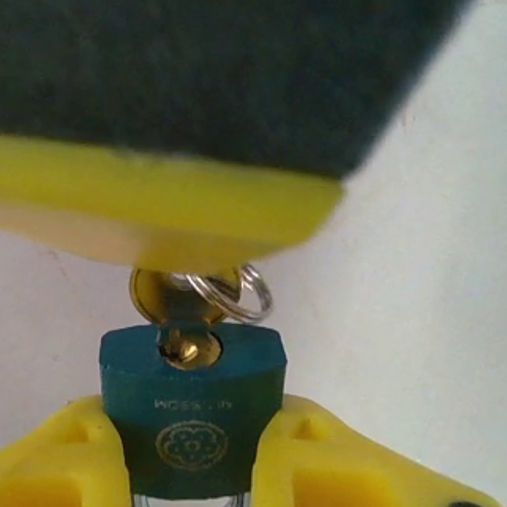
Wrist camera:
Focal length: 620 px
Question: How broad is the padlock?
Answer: about 2.3 cm

